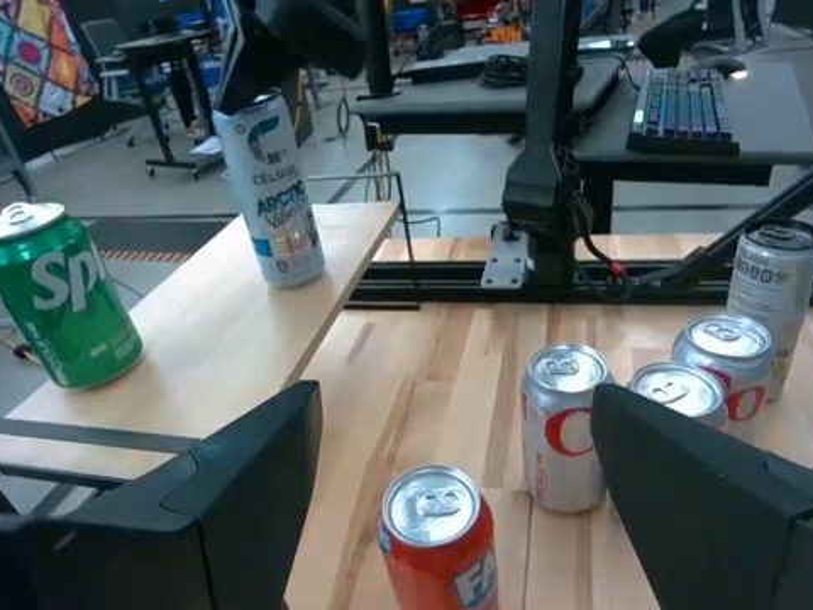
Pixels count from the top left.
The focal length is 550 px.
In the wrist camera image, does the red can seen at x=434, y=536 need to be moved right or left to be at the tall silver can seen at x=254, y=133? left
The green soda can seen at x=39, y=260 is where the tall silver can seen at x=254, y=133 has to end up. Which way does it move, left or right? left
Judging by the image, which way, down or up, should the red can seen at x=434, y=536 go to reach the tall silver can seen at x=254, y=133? up
